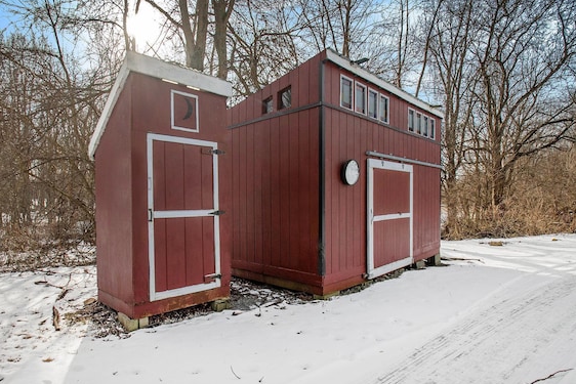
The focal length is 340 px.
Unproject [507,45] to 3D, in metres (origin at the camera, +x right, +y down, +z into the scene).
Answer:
(8.22, -5.48, 12.80)

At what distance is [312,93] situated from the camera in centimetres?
418

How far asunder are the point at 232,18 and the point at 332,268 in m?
6.67

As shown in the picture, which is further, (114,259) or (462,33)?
(462,33)

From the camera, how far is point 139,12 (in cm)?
702

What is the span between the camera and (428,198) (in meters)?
6.45

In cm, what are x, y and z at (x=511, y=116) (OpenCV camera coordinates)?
(850, -287, 1294)

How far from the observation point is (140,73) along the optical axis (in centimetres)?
310

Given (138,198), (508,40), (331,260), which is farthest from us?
(508,40)

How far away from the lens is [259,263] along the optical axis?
492 cm

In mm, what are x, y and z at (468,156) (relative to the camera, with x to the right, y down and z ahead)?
(6908, -1367, 13016)

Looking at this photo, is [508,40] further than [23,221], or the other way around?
[508,40]

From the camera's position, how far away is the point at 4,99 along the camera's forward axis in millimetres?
5833

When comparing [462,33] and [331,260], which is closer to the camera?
[331,260]

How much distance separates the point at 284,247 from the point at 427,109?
398 centimetres

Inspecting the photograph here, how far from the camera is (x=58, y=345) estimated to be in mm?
2783

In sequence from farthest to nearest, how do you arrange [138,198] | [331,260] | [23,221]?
[23,221] → [331,260] → [138,198]

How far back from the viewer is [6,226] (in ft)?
21.5

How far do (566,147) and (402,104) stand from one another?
1088 centimetres

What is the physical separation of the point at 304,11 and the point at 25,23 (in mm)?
6282

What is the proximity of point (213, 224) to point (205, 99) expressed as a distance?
4.30ft

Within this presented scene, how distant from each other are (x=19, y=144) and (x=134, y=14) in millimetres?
3328

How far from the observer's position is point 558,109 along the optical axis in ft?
41.9
